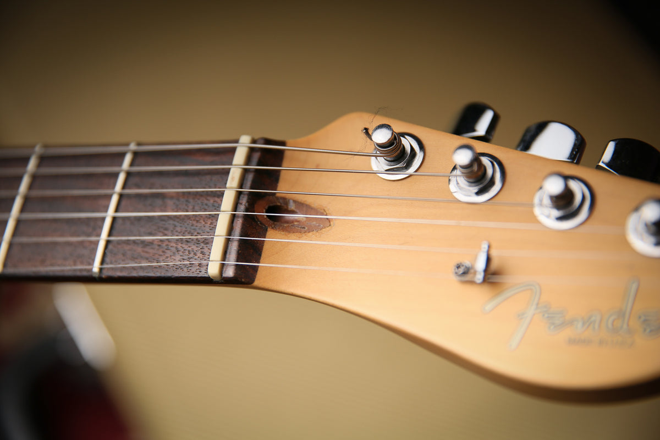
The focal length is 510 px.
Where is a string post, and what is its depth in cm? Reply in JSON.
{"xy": [562, 202], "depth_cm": 14.2}
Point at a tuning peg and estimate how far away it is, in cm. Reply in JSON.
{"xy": [553, 141], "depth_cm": 15.9}
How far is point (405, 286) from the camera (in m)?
0.157
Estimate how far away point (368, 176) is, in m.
0.176
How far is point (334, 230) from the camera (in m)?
0.173
